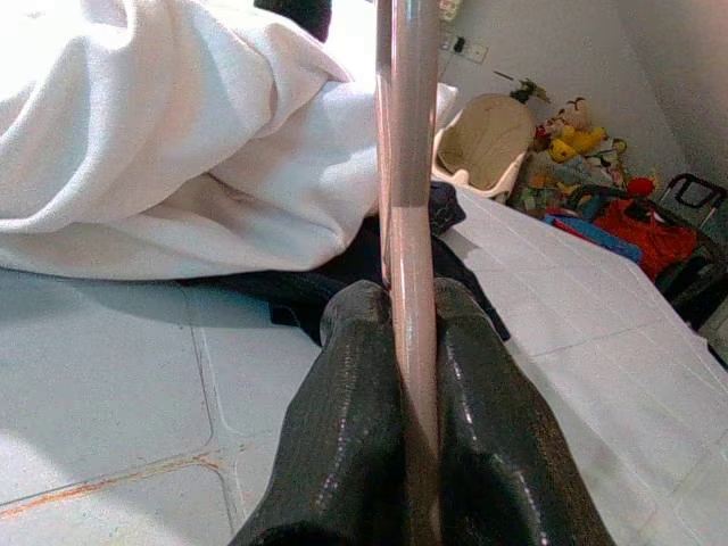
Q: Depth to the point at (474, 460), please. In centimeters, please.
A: I'd say 5.7 centimeters.
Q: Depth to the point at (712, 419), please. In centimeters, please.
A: I'd say 34.3 centimeters.
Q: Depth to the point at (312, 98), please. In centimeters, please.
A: I'd say 18.4 centimeters.
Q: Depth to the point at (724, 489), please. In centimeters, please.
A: I'd say 26.7 centimeters.
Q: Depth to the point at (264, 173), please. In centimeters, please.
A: I'd say 18.7 centimeters.
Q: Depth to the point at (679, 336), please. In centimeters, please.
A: I'd say 49.2 centimeters.
